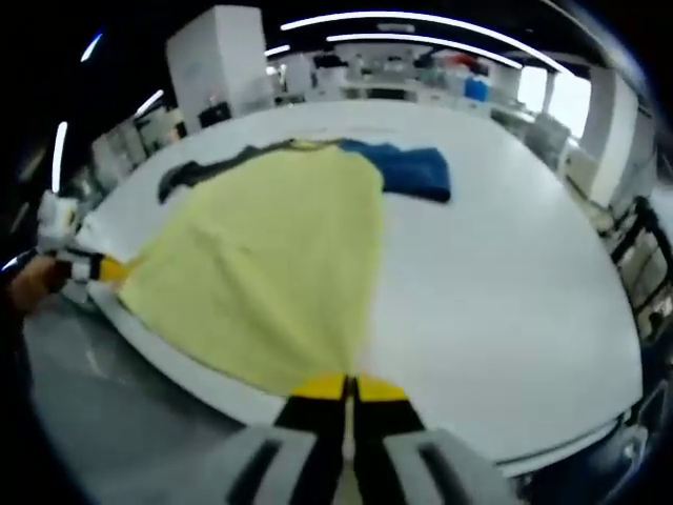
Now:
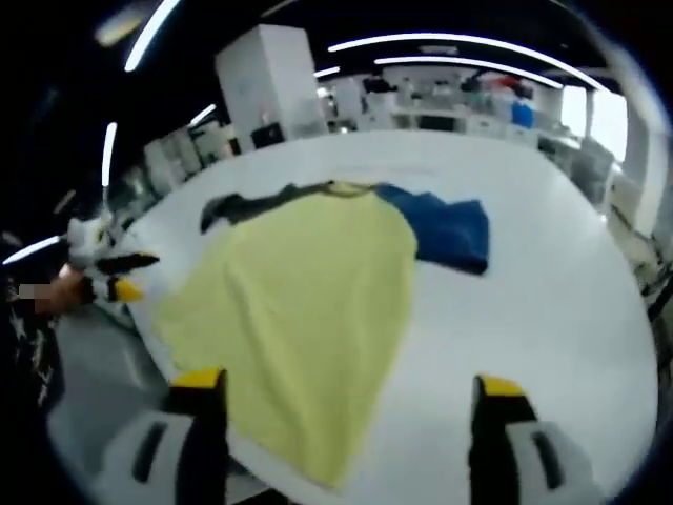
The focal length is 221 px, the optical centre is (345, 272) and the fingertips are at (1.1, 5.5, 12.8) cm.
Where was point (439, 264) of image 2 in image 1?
[404, 195]
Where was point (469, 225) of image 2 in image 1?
[427, 164]
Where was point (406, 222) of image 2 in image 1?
[370, 164]
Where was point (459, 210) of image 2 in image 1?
[417, 154]
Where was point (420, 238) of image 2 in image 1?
[385, 175]
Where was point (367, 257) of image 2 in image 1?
[336, 193]
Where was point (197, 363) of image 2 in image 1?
[171, 318]
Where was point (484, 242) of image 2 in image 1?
[443, 176]
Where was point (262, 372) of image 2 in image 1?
[247, 313]
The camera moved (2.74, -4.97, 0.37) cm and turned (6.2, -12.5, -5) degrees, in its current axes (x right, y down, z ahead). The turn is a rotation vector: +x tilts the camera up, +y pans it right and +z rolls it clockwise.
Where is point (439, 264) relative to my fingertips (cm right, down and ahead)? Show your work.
Same point in image 1: (404, 195)
Lens distortion: too large to triangulate
Depth ~ 23.7 cm
Right of the camera ~ 10.7 cm
Down from the camera ~ -0.9 cm
Offset = (right, down, depth) - fingertips = (10.7, -0.9, 23.7) - (1.1, 5.5, 12.8) = (9.6, -6.4, 10.9) cm
Between the fingers? no
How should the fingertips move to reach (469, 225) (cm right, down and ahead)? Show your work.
Same point in image 1: (427, 164)
Lens distortion: too large to triangulate
Depth ~ 24.9 cm
Right of the camera ~ 16.0 cm
Down from the camera ~ -6.1 cm
Offset = (right, down, depth) - fingertips = (16.0, -6.1, 24.9) - (1.1, 5.5, 12.8) = (14.9, -11.6, 12.1) cm
Between the fingers? no
